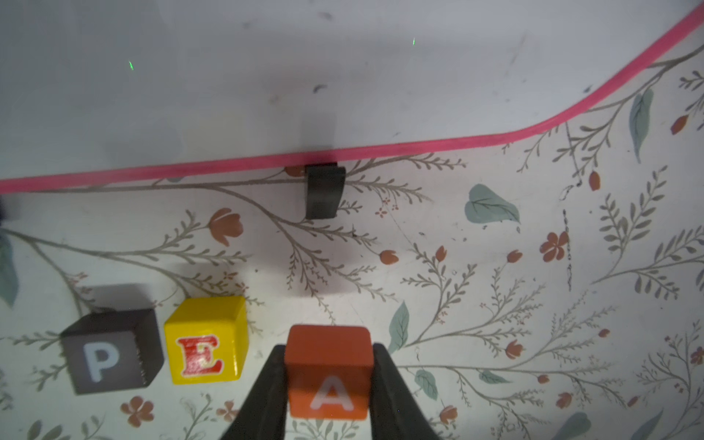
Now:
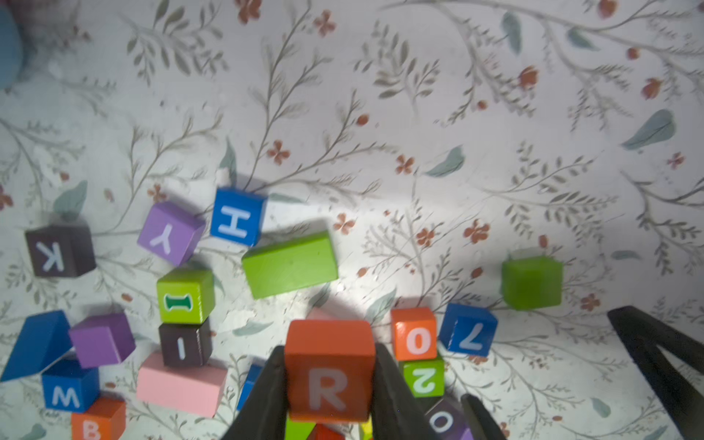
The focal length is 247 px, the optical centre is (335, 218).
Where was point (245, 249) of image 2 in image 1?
out of view
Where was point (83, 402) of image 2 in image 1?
out of view
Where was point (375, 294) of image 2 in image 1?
out of view
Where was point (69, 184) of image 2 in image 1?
out of view
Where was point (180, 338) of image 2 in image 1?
out of view
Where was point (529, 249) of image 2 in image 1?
out of view
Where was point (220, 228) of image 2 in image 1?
out of view
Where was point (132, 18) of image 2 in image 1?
out of view
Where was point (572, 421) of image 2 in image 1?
out of view
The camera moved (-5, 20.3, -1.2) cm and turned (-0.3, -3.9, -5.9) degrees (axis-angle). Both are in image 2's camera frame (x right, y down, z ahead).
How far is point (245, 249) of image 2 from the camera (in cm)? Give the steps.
In image 1: out of view, so can't triangulate
Estimated depth ≈ 17.8 cm
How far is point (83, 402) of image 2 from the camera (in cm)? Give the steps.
In image 1: out of view, so can't triangulate
Estimated depth ≈ 18.5 cm
